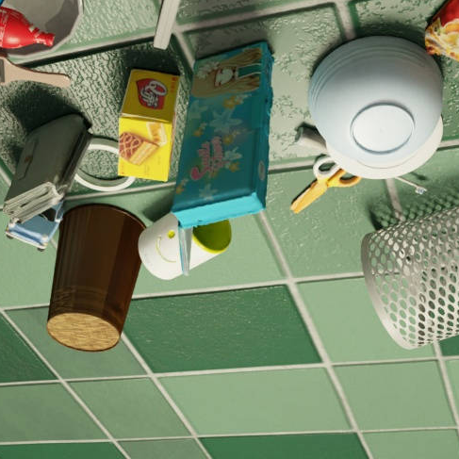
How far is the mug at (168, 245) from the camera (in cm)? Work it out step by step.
Endpoints: (143, 266), (228, 221)
Physical size: about 13.1 cm
Size in the image = sqrt((228 - 143)^2 + (266 - 221)^2) = 96 px
Focal length: about 860 px
Distance from the camera = focal length * physical size / size in the image = 860 * 13.1 / 96 = 117.4 cm
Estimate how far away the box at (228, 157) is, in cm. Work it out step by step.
Endpoints: (202, 58), (186, 273)
Physical size: about 23.2 cm
Size in the image = sqrt((202 - 186)^2 + (273 - 58)^2) = 216 px
Distance from the camera = focal length * physical size / size in the image = 860 * 23.2 / 216 = 92.4 cm
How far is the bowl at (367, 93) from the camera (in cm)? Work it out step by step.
Endpoints: (307, 101), (442, 101)
Physical size: about 14.7 cm
Size in the image = 442 - 307 = 135 px
Distance from the camera = focal length * physical size / size in the image = 860 * 14.7 / 135 = 93.6 cm
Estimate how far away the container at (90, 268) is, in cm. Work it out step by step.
Endpoints: (104, 203), (84, 351)
Physical size: about 20.8 cm
Size in the image = sqrt((104 - 84)^2 + (351 - 203)^2) = 149 px
Distance from the camera = focal length * physical size / size in the image = 860 * 20.8 / 149 = 120.1 cm
